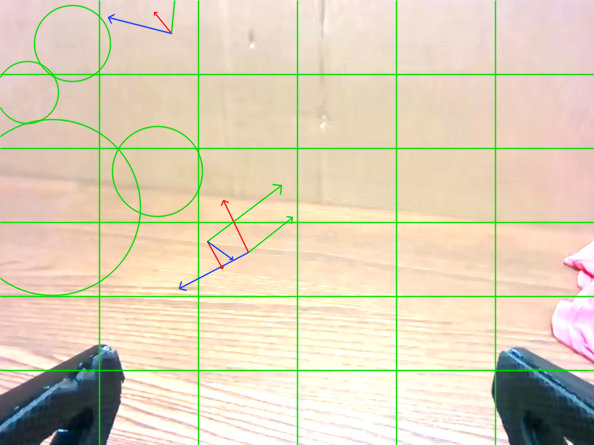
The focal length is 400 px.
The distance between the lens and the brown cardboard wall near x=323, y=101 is 58 cm.
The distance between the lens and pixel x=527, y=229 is 57 cm.
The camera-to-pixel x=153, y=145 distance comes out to 67 cm.
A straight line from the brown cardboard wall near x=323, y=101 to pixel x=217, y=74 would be 16 cm long.
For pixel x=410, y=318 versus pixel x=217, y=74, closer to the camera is pixel x=410, y=318.
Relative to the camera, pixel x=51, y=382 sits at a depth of 7 cm.
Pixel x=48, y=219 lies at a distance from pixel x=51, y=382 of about 61 cm.
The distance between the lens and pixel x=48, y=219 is 59 cm.
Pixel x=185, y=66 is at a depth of 60 cm.
